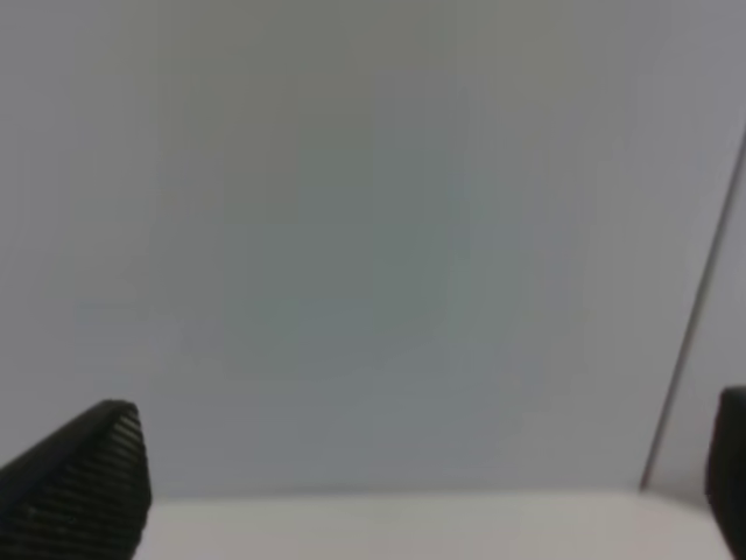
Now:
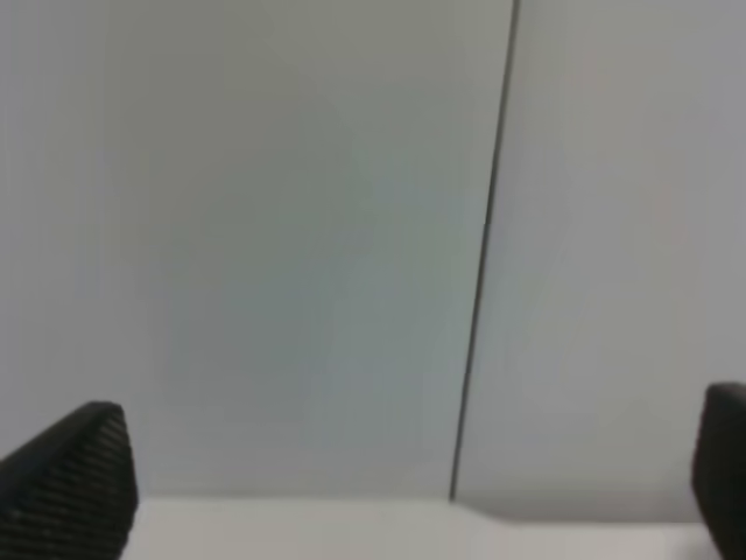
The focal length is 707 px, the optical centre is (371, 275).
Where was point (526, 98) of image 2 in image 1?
out of view
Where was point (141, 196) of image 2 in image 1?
out of view
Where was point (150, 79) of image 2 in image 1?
out of view
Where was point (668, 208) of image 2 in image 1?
out of view
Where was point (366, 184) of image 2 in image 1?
out of view
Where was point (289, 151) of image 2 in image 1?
out of view
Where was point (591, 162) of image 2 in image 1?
out of view
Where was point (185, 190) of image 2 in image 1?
out of view
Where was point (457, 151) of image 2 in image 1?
out of view
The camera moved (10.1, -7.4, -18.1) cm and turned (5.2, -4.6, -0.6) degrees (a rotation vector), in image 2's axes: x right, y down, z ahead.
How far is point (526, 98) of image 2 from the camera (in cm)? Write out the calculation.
Match in image 1: out of view, so can't triangulate
Depth ~ 45.8 cm
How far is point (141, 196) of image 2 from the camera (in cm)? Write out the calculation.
Match in image 1: out of view, so can't triangulate
Depth ~ 46.6 cm
